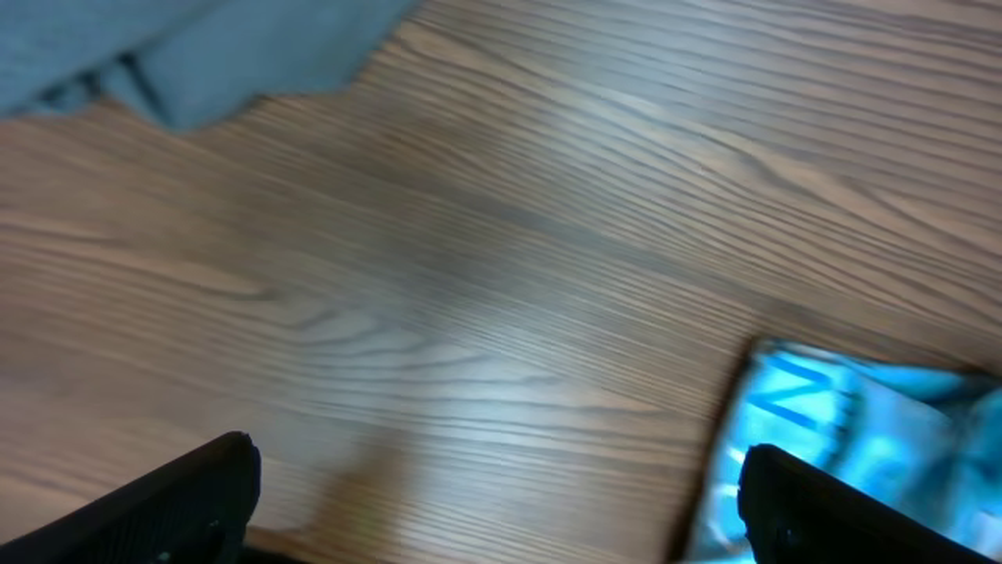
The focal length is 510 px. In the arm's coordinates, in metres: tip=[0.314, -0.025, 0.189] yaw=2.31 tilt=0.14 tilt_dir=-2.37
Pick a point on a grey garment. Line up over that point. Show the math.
Grey garment: pixel (205, 46)
Spot straight below the gripper: (503, 232)
Gap right in the image ≈ -0.117 m
Gap up in the image ≈ 0.087 m
Image right, in the arm's axes = (cos(yaw), sin(yaw)) = (cos(2.31), sin(2.31)) = (-0.674, 0.739)
Image up, in the arm's axes = (-sin(yaw), cos(yaw)) = (-0.739, -0.674)
Move = gap right × image right + gap up × image up = -0.117 × (-0.674, 0.739) + 0.087 × (-0.739, -0.674) = (0.015, -0.145) m
Target = tip + move = (0.314, -0.025) + (0.015, -0.145) = (0.329, -0.170) m
Distance to move = √(0.015² + (-0.145)²) = 0.146 m
Already lined up (within 0.02 m)? 0.146 ≥ 0.02, so no
